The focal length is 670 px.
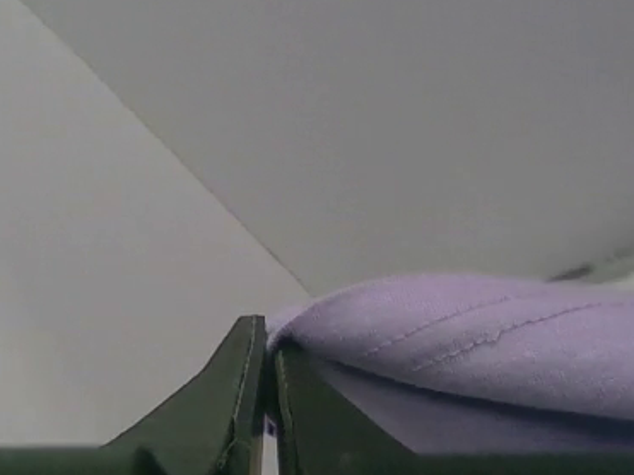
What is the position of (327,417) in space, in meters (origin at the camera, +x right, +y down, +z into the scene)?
(0.001, 0.024, 0.090)

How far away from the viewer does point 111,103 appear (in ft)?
1.71

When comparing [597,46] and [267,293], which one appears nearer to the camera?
[597,46]

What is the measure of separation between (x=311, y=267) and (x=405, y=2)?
27.6 centimetres

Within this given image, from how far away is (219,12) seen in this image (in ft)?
1.61

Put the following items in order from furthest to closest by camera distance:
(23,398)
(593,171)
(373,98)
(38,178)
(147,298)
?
(593,171)
(373,98)
(147,298)
(38,178)
(23,398)

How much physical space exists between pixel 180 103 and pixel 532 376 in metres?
0.46

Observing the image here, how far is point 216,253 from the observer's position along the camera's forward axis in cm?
55.9

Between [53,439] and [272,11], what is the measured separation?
1.078 ft

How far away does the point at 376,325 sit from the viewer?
0.13 meters

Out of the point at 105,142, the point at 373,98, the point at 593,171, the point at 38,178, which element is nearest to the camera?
the point at 38,178

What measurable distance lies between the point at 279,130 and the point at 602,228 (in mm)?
308

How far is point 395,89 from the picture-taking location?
0.54 m

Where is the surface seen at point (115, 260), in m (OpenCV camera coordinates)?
(-0.135, 0.016, 0.442)

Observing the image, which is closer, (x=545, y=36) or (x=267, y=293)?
(x=545, y=36)

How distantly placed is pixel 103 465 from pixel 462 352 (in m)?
0.10

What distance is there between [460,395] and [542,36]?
437 millimetres

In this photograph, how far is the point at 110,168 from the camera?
0.48 m

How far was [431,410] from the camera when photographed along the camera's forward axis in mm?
131

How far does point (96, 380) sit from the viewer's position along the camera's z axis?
0.38 m

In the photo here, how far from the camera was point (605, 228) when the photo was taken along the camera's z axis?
0.63 m

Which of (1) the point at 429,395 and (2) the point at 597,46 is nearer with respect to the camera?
(1) the point at 429,395

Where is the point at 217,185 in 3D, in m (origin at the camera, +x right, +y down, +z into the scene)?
(-0.089, -0.046, 0.599)
